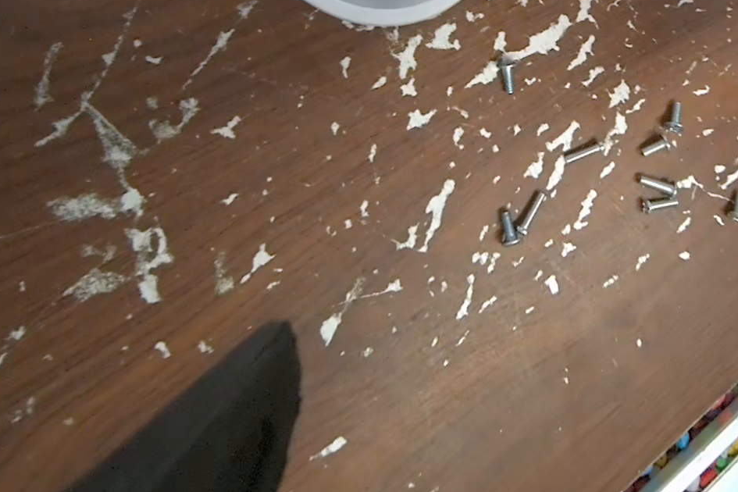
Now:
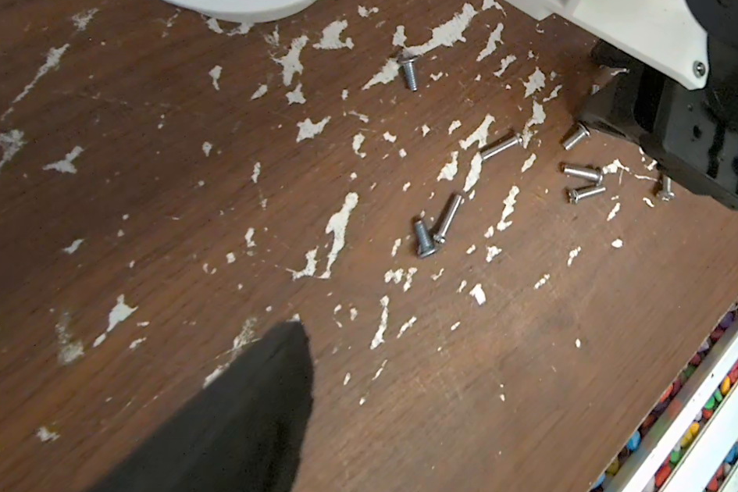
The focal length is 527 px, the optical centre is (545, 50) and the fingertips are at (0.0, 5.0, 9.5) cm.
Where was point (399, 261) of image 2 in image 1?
[485, 245]
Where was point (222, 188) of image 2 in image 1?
[345, 164]
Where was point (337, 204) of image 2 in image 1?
[437, 188]
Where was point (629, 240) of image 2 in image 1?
[697, 253]
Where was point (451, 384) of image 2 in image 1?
[522, 361]
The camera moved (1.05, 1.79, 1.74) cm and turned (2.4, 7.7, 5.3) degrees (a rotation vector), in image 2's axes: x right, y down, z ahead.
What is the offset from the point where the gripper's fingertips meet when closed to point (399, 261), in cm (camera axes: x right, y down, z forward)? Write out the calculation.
Same point in image 1: (485, 245)
Lens distortion: small
With the camera's turn undone = (485, 245) rotated by (-2.4, -7.7, -5.3) degrees = (430, 284)
Disparity in x = 430 - 399 = 31 px
Pixels from centre = 430 - 545 = -115 px
Depth = (focal length × move right - pixels from centre × move ahead) / disparity = (527 × 1.05 - (-115) × 1.74) / 31 = (553.35 - (-200.1)) / 31 = 753.45 / 31 = 24.3 cm
Right of the camera ≈ -6.7 cm
Down from the camera ≈ 9.1 cm
Offset = (right, down, depth) - fingertips = (-6.7, 9.1, 24.3) - (0.0, 5.0, 9.5) = (-6.7, 4.1, 14.8) cm
If I closed now, would that point be between the fingertips? no
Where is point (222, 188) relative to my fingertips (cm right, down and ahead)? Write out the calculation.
Same point in image 1: (345, 164)
Lens distortion: small
With the camera's turn undone = (345, 164) rotated by (-2.4, -7.7, -5.3) degrees = (270, 218)
Disparity in x = 270 - 222 = 48 px
Pixels from centre = 270 - 545 = -275 px
Depth = (focal length × move right - pixels from centre × move ahead) / disparity = (527 × 1.05 - (-275) × 1.74) / 48 = (553.35 - (-478.5)) / 48 = 1031.85 / 48 = 21.5 cm
Right of the camera ≈ -13.2 cm
Down from the camera ≈ 5.3 cm
Offset = (right, down, depth) - fingertips = (-13.2, 5.3, 21.5) - (0.0, 5.0, 9.5) = (-13.2, 0.3, 12.0) cm
If I closed now, would that point be between the fingertips? no
